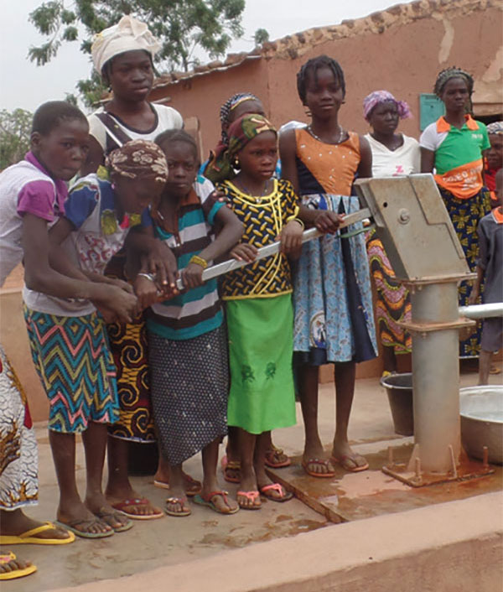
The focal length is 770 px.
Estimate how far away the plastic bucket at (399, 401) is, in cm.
385.2
